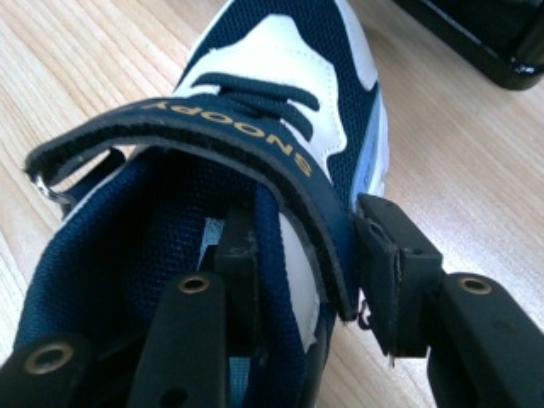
depth reading for the strap near x=243, y=128 (inches) ... 3
depth reading for the spot at x=153, y=53 (inches) ... 8
depth reading for the spot at x=344, y=60 (inches) ... 5
depth reading for the spot at x=437, y=362 (inches) ... 3
